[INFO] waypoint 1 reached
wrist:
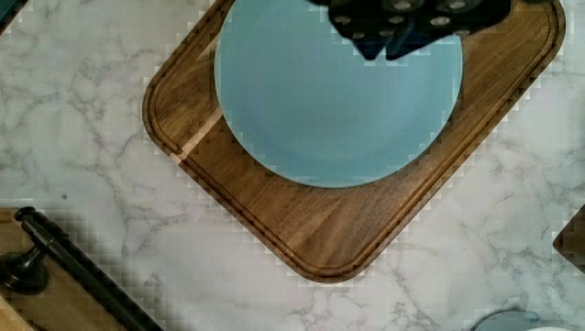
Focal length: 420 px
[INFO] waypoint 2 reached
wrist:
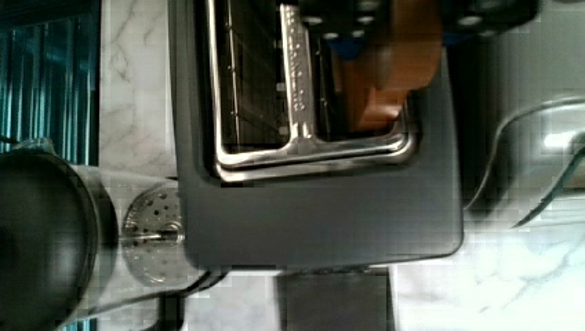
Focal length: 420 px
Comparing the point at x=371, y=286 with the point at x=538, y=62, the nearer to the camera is the point at x=538, y=62.
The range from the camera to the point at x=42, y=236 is 20.9 centimetres.
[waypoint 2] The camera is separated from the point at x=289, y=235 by 19.8 centimetres.
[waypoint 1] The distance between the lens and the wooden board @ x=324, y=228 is 46.1 centimetres.
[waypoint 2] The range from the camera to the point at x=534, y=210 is 21.0 centimetres.
